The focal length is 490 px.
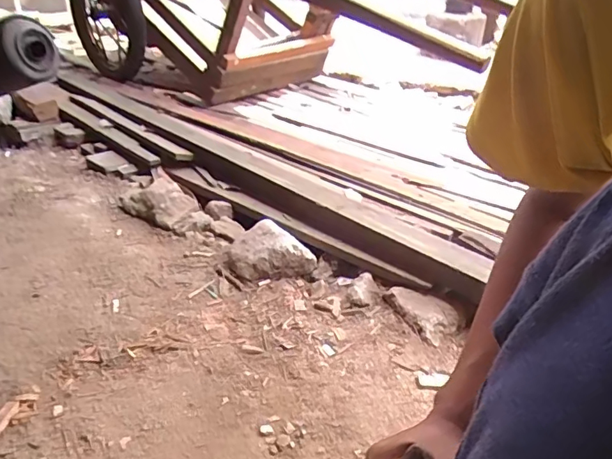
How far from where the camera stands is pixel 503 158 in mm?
352

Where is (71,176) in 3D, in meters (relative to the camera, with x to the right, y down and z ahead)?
(-0.643, -0.147, 1.358)

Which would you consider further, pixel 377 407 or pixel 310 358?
pixel 310 358

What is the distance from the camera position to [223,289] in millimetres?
970

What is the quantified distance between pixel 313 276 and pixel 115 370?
0.403 meters

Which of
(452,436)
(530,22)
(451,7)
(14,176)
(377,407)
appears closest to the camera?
(530,22)

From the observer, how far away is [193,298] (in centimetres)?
94.7

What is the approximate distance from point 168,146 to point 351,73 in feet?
3.492

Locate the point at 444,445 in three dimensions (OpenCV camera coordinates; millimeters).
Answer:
(109, 169, 388)

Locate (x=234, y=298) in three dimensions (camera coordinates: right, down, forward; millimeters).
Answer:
(-137, 133, 951)

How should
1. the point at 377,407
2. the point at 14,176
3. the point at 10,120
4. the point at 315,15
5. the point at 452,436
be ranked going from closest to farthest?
the point at 452,436 < the point at 377,407 < the point at 14,176 < the point at 10,120 < the point at 315,15

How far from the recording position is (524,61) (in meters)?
0.281

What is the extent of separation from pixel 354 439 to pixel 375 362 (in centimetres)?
14.6

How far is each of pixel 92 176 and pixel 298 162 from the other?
557mm

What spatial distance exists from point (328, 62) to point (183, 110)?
0.687 metres

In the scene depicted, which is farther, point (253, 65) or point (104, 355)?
point (253, 65)

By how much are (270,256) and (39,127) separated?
3.399ft

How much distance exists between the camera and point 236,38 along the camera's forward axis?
5.358 ft

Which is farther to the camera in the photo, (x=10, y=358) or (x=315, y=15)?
(x=315, y=15)

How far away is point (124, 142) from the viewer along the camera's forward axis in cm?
140.6

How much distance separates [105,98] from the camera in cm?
169.6

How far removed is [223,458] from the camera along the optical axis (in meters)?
0.666

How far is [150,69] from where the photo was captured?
2.149 meters
